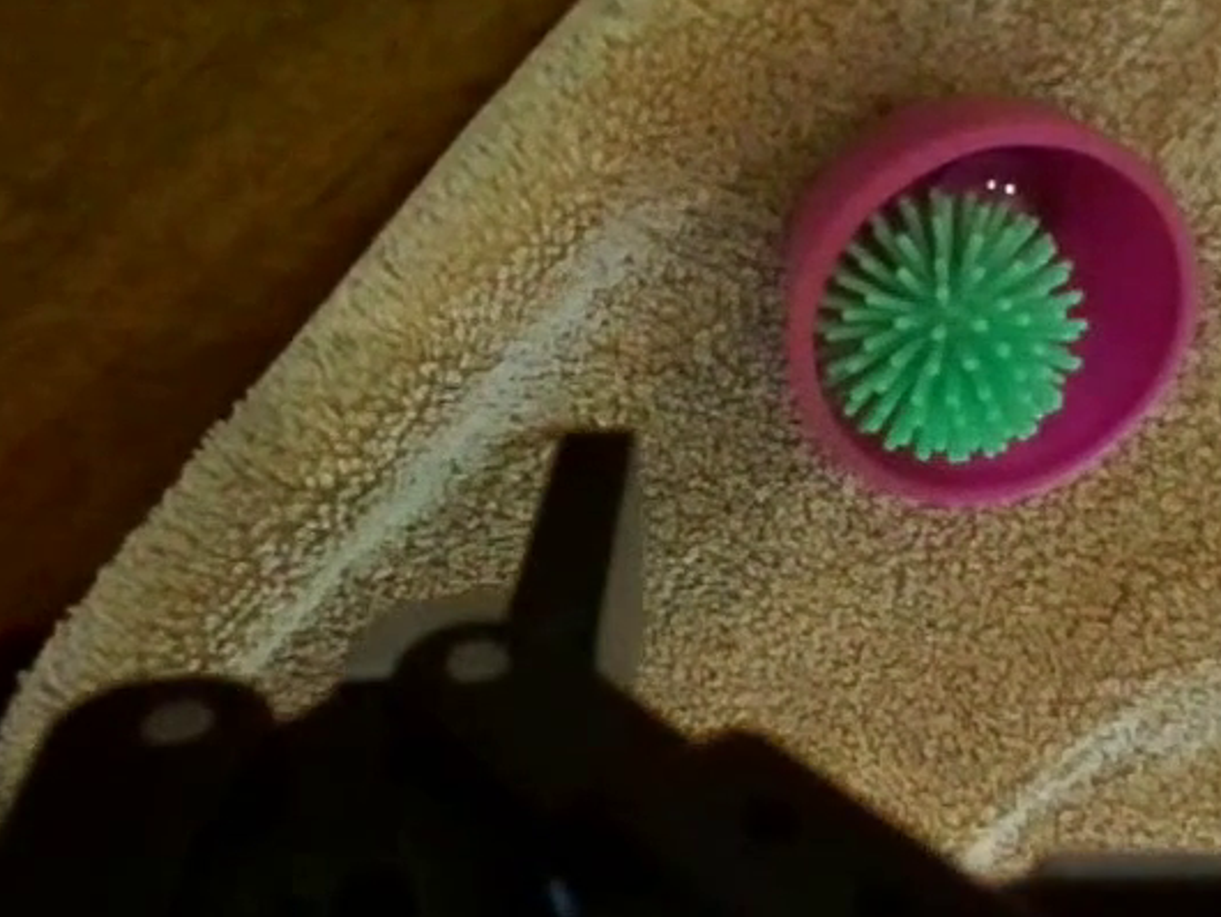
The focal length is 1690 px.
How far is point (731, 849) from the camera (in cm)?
8.9
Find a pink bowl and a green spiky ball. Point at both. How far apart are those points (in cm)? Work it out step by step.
Pink bowl: pixel (971, 141), depth ≈ 22.1 cm
Green spiky ball: pixel (950, 332), depth ≈ 22.7 cm
Gap across the image ≈ 2.5 cm
Depth gap = 22.7 - 22.1 = 0.6 cm
Total distance = sqrt(gap across the image^2 + depth gap^2) = sqrt(2.5^2 + 0.6^2) = 2.6 cm
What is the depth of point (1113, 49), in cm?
25.4
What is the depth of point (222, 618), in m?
0.242
